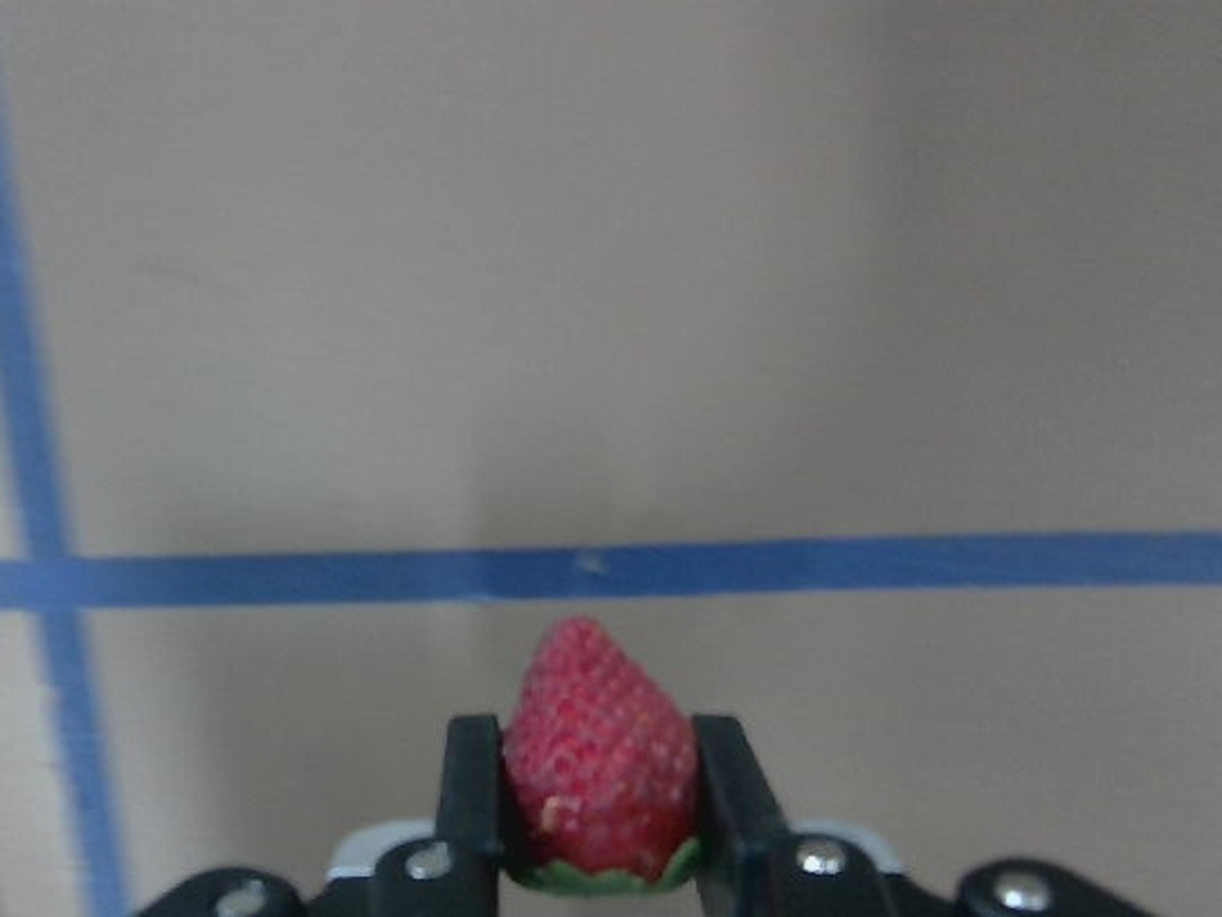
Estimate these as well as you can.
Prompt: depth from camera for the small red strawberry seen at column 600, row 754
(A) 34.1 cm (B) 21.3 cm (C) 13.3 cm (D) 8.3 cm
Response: C

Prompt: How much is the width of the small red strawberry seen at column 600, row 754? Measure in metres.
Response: 0.026 m

